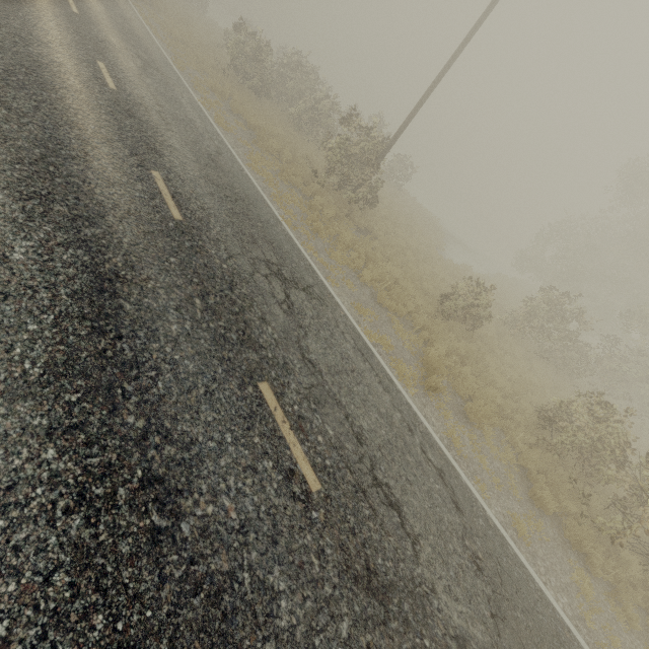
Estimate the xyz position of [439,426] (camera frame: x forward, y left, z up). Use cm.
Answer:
(772, -274, -242)

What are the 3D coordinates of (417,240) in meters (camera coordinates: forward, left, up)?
(18.69, -5.34, 4.82)

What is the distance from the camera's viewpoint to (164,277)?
5477mm

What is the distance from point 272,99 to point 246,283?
21.0 meters

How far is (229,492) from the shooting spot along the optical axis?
3.79 metres

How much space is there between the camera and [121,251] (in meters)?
5.31

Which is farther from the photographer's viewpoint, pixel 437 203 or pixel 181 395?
pixel 437 203

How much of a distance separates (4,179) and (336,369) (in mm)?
6225

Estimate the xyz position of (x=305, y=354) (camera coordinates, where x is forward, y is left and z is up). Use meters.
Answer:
(6.24, 0.36, -0.58)

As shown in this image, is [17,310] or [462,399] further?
[462,399]

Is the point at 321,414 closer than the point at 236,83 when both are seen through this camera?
Yes

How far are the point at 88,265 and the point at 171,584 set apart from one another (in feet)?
14.1

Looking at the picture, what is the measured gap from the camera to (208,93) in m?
15.2

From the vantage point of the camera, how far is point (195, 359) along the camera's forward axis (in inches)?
186

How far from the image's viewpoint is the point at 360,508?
464 centimetres

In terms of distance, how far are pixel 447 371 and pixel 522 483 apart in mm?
3272

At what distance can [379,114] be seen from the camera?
83.5 feet

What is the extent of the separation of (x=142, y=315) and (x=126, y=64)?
11.5m

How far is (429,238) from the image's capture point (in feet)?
73.0

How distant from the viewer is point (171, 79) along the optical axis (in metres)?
13.0

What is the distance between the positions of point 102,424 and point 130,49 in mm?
15398

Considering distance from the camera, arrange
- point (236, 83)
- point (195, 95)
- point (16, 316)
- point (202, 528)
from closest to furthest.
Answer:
1. point (202, 528)
2. point (16, 316)
3. point (195, 95)
4. point (236, 83)

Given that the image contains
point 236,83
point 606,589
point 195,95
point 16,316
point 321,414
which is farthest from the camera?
point 236,83
